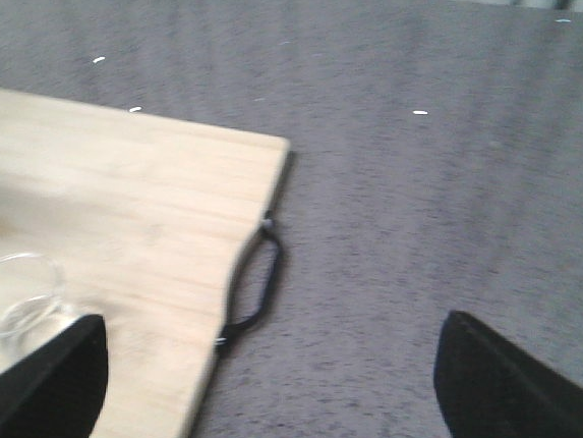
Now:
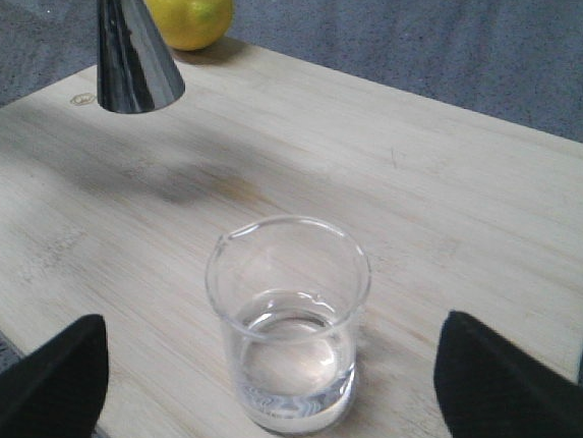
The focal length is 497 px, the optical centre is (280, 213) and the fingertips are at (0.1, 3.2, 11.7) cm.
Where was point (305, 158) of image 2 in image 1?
[44, 186]
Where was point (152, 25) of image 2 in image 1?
out of view
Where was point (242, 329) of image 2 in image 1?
[8, 332]
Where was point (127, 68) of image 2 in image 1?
out of view
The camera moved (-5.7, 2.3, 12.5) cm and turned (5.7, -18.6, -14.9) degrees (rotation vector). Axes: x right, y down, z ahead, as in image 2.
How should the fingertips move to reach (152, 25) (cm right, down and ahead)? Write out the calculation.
In image 1: out of view, so can't triangulate
Depth ≈ 21.5 cm
Right of the camera = (x − centre x) × depth ÷ focal length = (152 − 280) × 21.5 ÷ 497 = -5.5 cm
Down from the camera = (y − centre y) × depth ÷ focal length = (25 − 213) × 21.5 ÷ 497 = -8.1 cm
Offset = (right, down, depth) − fingertips = (-5.5, -8.1, 21.5) − (0.1, 3.2, 11.7) = (-5.6, -11.3, 9.8) cm
Would closing now pinch that exact spot? no
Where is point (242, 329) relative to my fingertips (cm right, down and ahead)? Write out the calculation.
In image 1: (8, 332)
Lens distortion: small
Without the rotation = (8, 332) rotated by (-5.7, 18.6, 14.9) degrees = (162, 320)
Shift in x = 162 − 242 = -80 px
Pixels from centre = 162 − 280 = -118 px
Depth = (focal length × move right − pixels from centre × move ahead) ÷ shift = (497 × (-5.7) − (-118) × 12.5) ÷ (-80) = (-2832.9 − (-1475)) ÷ (-80) = -1357.9 ÷ (-80) = 17.0 cm
Right of the camera = (x − centre x) × depth ÷ focal length = (242 − 280) × 17.0 ÷ 497 = -1.3 cm
Down from the camera = (y − centre y) × depth ÷ focal length = (329 − 213) × 17.0 ÷ 497 = 4.0 cm
Offset = (right, down, depth) − fingertips = (-1.3, 4.0, 17.0) − (0.1, 3.2, 11.7) = (-1.4, 0.8, 5.3) cm
Would closing now pinch that exact spot? no
